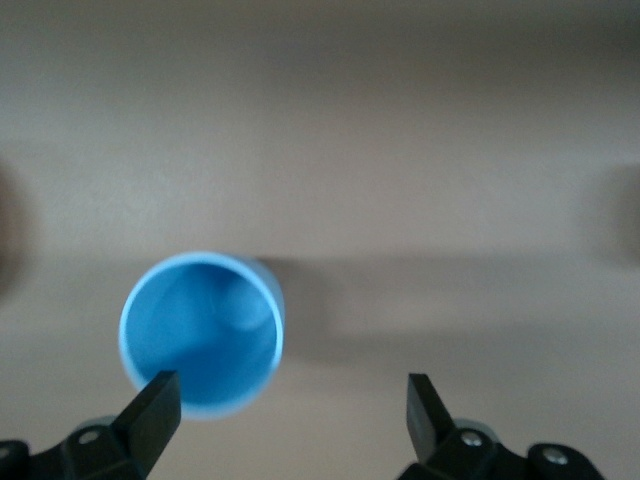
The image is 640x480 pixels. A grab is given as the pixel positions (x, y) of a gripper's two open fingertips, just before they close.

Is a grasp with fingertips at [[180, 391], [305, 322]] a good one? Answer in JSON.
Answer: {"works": true}

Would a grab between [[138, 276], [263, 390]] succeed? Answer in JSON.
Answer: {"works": true}

